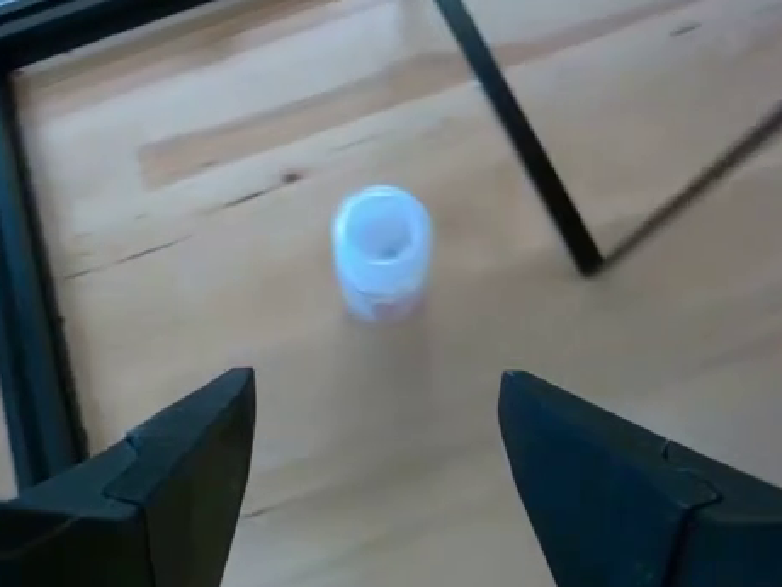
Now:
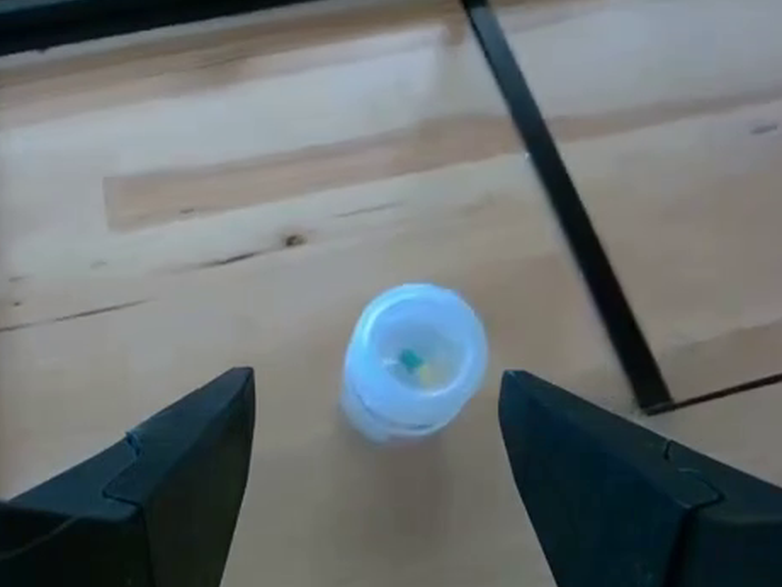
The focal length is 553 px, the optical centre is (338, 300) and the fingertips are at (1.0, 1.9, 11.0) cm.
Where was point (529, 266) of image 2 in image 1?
[485, 173]
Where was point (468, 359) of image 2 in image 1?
[418, 234]
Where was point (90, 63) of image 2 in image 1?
[109, 57]
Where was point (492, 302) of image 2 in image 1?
[455, 206]
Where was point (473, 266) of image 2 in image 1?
[439, 179]
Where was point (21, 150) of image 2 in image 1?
[68, 135]
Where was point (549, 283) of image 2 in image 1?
[503, 186]
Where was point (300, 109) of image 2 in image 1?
[284, 70]
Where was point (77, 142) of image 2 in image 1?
[110, 122]
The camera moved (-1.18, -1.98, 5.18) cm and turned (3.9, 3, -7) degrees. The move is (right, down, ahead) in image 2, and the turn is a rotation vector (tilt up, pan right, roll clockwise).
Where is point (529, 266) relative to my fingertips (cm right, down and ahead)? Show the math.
In image 1: (485, 173)
Lens distortion: small
Without the rotation = (485, 173) rotated by (-3.9, -3, 7) degrees = (465, 230)
Disparity in x = 465 - 529 = -64 px
Pixels from centre = 465 - 338 = 127 px
Depth = (focal length × move right - pixels from centre × move ahead) / disparity = (553 × (-1.18) - 127 × 5.18) / (-64) = (-652.54 - 657.86) / (-64) = -1310.4 / (-64) = 20.5 cm
Right of the camera = (x - centre x) × depth / focal length = (529 - 338) × 20.5 / 553 = 7.1 cm
Down from the camera = (y - centre y) × depth / focal length = (266 - 300) × 20.5 / 553 = -1.3 cm
Offset = (right, down, depth) - fingertips = (7.1, -1.3, 20.5) - (1.0, 1.9, 11.0) = (6.1, -3.2, 9.5) cm
Between the fingers? no
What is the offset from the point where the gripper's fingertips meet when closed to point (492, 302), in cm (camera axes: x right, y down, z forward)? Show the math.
In image 1: (455, 206)
Lens distortion: small
Without the rotation = (455, 206) rotated by (-3.9, -3, 7) degrees = (432, 258)
Disparity in x = 432 - 492 = -60 px
Pixels from centre = 432 - 338 = 94 px
Depth = (focal length × move right - pixels from centre × move ahead) / disparity = (553 × (-1.18) - 94 × 5.18) / (-60) = (-652.54 - 486.92) / (-60) = -1139.46 / (-60) = 19.0 cm
Right of the camera = (x - centre x) × depth / focal length = (492 - 338) × 19.0 / 553 = 5.3 cm
Down from the camera = (y - centre y) × depth / focal length = (302 - 300) × 19.0 / 553 = 0.1 cm
Offset = (right, down, depth) - fingertips = (5.3, 0.1, 19.0) - (1.0, 1.9, 11.0) = (4.3, -1.8, 8.0) cm
Between the fingers? no
